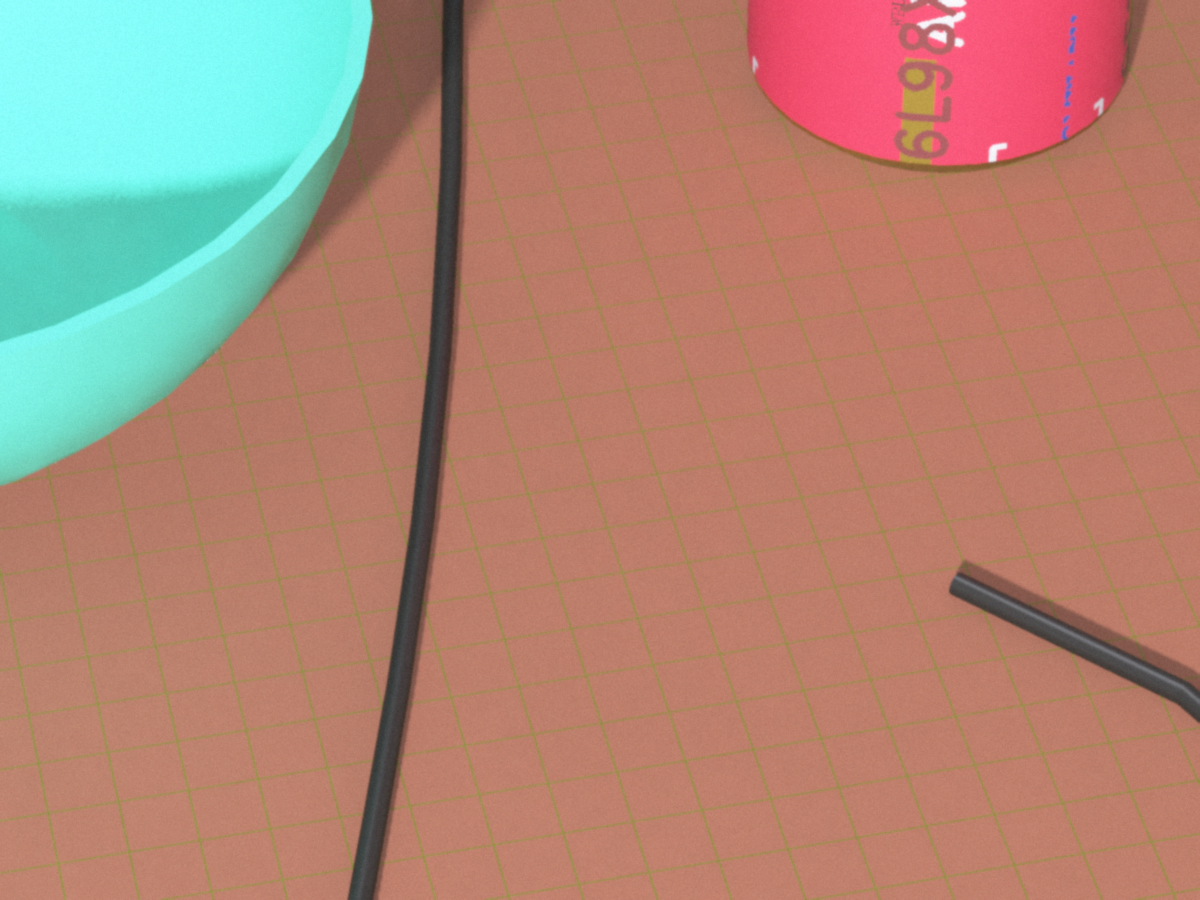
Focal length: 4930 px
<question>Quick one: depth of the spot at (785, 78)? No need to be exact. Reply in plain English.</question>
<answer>From the lens, the spot at (785, 78) is about 835 millimeters away.</answer>
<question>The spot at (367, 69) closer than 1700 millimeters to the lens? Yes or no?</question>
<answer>Yes.</answer>
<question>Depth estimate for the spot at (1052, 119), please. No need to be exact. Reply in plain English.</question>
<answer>The camera is separated from the spot at (1052, 119) by 830 millimeters.</answer>
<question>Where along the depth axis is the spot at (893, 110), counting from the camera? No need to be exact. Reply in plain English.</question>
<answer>The range from the camera to the spot at (893, 110) is 824 millimeters.</answer>
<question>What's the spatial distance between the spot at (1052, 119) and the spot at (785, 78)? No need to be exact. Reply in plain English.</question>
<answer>Between the spot at (1052, 119) and the spot at (785, 78), the distance is 46 millimeters.</answer>
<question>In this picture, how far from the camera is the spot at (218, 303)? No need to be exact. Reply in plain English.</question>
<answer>The estimated depth of the spot at (218, 303) from the camera is 732 millimeters.</answer>
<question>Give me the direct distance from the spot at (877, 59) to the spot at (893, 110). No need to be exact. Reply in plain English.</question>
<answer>The distance from the spot at (877, 59) to the spot at (893, 110) is 10 millimeters.</answer>
